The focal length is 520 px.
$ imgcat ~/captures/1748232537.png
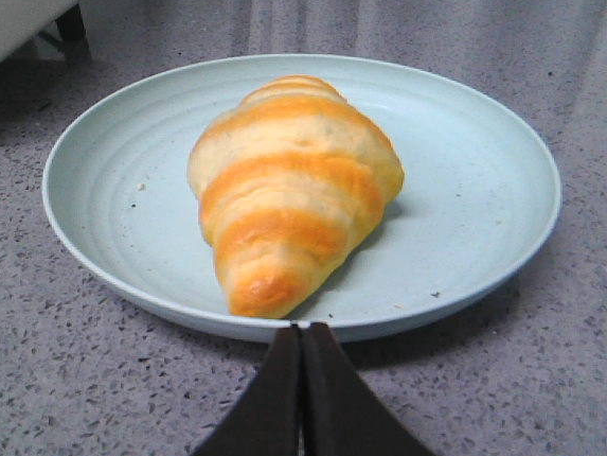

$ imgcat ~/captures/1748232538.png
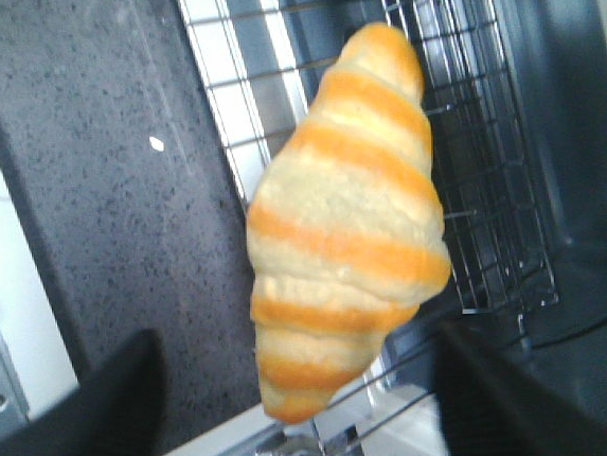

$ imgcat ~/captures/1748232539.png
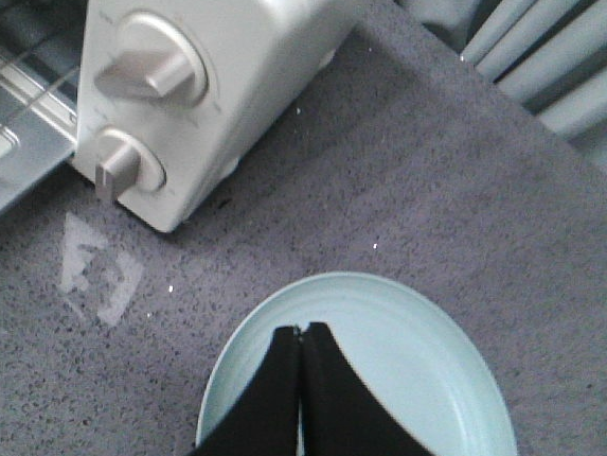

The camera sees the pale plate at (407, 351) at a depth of 35.5 centimeters.
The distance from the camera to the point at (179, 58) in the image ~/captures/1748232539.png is 17.3 centimeters.
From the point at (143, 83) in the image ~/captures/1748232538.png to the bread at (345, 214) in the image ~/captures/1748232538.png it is 13.8 centimeters.
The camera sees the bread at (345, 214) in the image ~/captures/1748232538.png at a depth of 17.5 centimeters.
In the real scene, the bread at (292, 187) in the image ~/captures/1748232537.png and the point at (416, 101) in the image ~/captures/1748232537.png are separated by 13.1 centimeters, point to point.
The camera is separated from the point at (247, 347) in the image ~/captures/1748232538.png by 27.8 centimeters.
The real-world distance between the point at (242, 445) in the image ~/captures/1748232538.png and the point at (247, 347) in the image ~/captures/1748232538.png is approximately 5.1 centimeters.
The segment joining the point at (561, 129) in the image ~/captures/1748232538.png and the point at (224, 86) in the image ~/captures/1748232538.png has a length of 23.7 centimeters.
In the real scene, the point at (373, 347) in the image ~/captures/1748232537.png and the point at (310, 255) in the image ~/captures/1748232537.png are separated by 3.6 centimeters, point to point.
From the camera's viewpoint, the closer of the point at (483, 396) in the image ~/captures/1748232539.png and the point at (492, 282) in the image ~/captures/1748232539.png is the point at (483, 396) in the image ~/captures/1748232539.png.
